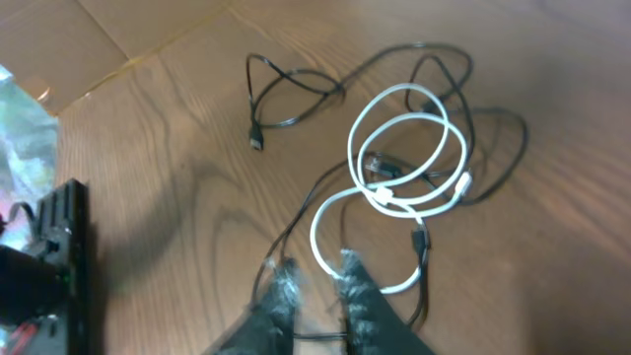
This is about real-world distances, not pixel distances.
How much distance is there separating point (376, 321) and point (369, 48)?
0.449 metres

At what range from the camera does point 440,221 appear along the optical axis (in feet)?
0.866

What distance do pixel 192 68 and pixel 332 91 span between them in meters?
0.338

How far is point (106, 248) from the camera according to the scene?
1.257 ft

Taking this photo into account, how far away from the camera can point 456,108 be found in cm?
33.0

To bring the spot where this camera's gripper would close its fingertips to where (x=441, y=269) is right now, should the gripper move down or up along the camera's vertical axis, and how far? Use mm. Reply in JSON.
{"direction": "down", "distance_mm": 36}

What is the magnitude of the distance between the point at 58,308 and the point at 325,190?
0.287 meters

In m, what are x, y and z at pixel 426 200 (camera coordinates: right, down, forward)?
(0.099, 0.021, 0.279)

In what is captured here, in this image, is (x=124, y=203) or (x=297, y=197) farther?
(x=124, y=203)

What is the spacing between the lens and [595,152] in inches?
9.99

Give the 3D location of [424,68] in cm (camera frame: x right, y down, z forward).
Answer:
(13.6, -13.0, 38.6)

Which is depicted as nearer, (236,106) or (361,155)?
(361,155)

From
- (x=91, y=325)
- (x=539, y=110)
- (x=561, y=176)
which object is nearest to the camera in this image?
(x=561, y=176)

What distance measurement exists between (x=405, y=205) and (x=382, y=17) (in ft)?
1.132

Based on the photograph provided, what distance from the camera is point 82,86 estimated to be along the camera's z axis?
0.719 meters

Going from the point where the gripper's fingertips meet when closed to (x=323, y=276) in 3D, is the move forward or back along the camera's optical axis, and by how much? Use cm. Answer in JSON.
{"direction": "forward", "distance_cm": 17.5}

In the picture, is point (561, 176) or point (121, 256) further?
point (121, 256)

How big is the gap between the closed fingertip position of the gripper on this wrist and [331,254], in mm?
188

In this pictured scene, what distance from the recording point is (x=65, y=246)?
0.370m

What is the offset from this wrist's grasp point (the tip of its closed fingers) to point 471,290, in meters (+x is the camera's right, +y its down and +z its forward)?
(0.113, 0.046, 0.130)

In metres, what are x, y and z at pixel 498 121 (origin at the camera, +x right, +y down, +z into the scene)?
(0.177, -0.052, 0.303)

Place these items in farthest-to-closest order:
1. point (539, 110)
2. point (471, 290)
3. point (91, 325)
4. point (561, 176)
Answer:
point (91, 325) → point (539, 110) → point (561, 176) → point (471, 290)

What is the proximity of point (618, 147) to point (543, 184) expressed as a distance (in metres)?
0.065

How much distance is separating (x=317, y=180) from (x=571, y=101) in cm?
24.7

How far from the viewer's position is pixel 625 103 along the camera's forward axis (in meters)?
0.271

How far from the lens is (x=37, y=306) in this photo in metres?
0.306

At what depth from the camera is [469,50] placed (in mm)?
378
